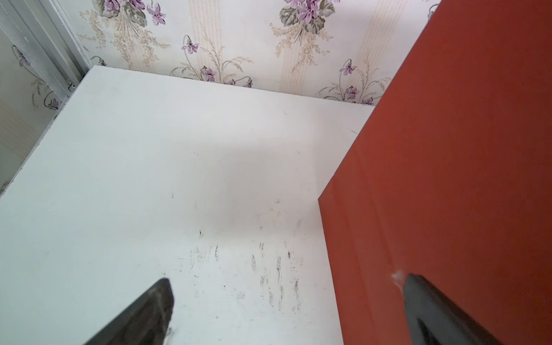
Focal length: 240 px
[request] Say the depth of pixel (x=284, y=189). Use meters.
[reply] approximately 0.29 metres
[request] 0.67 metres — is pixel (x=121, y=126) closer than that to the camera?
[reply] yes
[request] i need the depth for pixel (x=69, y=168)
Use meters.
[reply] approximately 0.27 metres
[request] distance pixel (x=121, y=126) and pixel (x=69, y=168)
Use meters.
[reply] approximately 0.07 metres
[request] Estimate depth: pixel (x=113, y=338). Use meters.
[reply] approximately 0.07 metres
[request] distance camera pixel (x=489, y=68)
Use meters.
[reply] approximately 0.09 metres
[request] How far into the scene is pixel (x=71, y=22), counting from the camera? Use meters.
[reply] approximately 0.31 metres
